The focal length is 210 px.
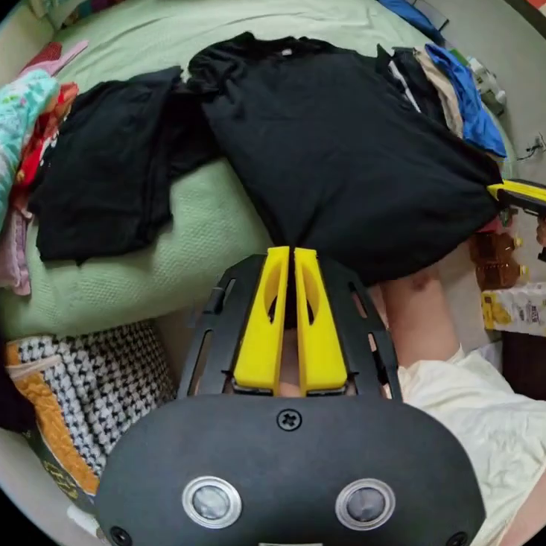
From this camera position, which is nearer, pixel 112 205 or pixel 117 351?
pixel 112 205

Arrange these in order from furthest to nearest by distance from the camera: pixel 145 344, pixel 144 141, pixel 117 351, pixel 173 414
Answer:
pixel 145 344 > pixel 117 351 > pixel 144 141 > pixel 173 414

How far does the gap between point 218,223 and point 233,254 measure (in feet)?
0.158

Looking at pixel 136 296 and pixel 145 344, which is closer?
pixel 136 296

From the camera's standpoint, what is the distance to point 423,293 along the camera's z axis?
0.882 feet

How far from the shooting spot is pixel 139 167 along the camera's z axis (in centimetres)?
24.6

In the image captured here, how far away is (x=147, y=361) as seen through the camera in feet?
1.537

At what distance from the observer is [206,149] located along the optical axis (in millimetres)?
272

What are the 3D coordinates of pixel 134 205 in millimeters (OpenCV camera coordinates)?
(-196, -91, 248)

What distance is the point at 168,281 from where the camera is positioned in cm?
28.6

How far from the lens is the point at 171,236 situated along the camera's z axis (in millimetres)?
275

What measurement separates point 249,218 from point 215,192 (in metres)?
0.063

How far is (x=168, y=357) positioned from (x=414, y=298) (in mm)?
738

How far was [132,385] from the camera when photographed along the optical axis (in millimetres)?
388

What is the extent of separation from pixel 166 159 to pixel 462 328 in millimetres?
1463

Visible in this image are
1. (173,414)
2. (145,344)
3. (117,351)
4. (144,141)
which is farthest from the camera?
(145,344)

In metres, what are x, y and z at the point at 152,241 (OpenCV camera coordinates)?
(-0.171, -0.042, 0.268)

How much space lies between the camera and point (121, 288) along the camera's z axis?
10.60 inches

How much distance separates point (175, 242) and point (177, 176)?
0.099 metres

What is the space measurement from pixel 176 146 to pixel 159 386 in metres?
0.552

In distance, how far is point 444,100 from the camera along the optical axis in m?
0.238

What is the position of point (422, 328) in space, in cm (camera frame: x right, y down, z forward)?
(23.1, 9.0, 26.7)

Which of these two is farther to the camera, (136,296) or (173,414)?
(136,296)
